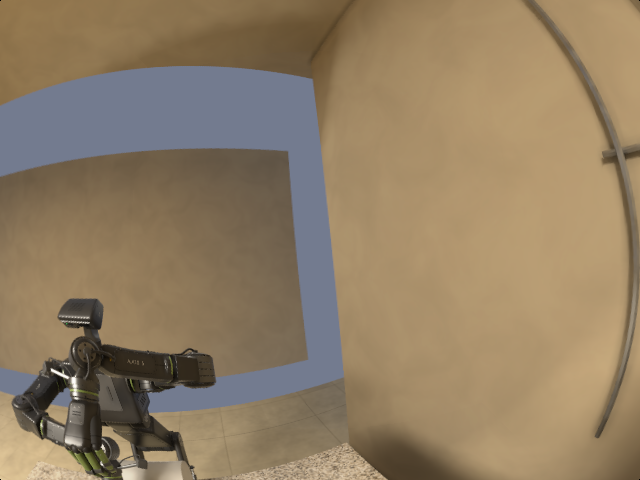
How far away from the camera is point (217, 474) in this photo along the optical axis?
3.402 feet

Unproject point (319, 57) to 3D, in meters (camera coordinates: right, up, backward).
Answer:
(-0.004, 1.438, -1.516)

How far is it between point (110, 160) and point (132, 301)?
201.5 centimetres

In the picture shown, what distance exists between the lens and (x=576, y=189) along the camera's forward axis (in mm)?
346

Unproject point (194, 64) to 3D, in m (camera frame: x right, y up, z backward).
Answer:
(-1.028, 1.437, -1.410)

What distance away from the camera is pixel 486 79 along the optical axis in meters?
0.520

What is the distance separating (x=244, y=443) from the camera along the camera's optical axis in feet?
4.785

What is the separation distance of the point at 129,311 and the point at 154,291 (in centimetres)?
48.5

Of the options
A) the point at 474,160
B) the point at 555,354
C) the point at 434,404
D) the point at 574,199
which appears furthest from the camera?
the point at 434,404

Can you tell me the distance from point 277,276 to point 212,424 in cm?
211.9

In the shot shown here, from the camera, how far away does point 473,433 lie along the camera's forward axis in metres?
0.576

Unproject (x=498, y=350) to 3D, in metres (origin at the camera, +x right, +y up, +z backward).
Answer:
(0.572, -0.354, -0.564)

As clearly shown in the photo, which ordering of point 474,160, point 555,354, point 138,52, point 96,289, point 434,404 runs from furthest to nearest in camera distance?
point 96,289 → point 138,52 → point 434,404 → point 474,160 → point 555,354

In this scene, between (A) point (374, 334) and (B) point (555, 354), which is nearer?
(B) point (555, 354)

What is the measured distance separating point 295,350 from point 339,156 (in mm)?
2902

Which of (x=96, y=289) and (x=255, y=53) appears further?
(x=96, y=289)

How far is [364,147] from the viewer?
1163 mm

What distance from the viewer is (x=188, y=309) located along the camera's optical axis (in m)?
2.736

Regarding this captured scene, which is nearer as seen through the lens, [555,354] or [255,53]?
[555,354]

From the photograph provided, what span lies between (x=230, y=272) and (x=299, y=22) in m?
2.893

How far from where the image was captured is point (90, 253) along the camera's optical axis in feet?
7.150

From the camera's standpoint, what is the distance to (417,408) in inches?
34.07

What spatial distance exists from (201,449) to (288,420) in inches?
34.65
